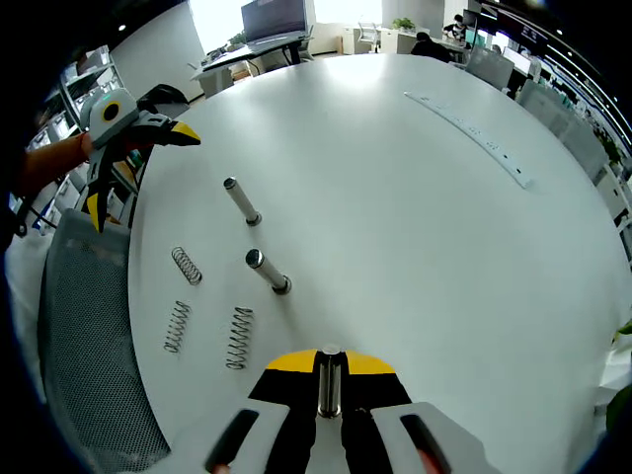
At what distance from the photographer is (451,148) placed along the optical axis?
9.17 inches

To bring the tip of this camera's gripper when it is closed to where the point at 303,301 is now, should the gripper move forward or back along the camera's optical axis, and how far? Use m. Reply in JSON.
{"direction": "forward", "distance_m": 0.039}

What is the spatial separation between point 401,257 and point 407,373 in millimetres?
97

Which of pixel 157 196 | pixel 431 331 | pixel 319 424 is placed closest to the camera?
pixel 319 424

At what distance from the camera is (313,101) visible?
1.033ft

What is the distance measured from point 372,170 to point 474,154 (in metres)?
0.174

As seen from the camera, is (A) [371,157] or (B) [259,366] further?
(A) [371,157]

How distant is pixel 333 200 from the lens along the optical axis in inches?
8.07

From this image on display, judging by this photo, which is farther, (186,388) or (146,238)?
(146,238)

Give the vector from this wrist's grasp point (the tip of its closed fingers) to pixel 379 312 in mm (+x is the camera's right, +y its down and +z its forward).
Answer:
(38, -14, 30)

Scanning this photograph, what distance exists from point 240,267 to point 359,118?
26.9 cm

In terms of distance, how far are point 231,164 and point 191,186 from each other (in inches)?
2.71

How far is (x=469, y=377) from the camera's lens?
0.394 ft

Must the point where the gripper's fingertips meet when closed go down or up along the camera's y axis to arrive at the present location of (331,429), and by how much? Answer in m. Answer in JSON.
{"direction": "down", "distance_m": 0.073}

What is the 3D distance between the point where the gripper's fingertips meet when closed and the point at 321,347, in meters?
0.026

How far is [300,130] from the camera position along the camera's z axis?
0.882ft

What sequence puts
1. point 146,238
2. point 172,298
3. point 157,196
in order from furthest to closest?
1. point 157,196
2. point 146,238
3. point 172,298

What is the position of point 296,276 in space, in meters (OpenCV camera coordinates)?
(-0.024, 0.021, 0.174)

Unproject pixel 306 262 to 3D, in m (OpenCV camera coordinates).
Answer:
(-0.016, 0.009, 0.179)

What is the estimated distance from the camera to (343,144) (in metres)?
0.244

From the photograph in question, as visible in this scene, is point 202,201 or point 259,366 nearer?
point 259,366

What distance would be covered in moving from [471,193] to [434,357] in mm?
186

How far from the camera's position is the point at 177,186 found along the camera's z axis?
25.3 cm

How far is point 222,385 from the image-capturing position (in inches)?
5.38

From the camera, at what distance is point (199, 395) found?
0.431ft

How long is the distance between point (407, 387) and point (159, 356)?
237mm

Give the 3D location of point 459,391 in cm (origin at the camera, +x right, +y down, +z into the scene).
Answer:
(10.9, 11.4, 11.7)
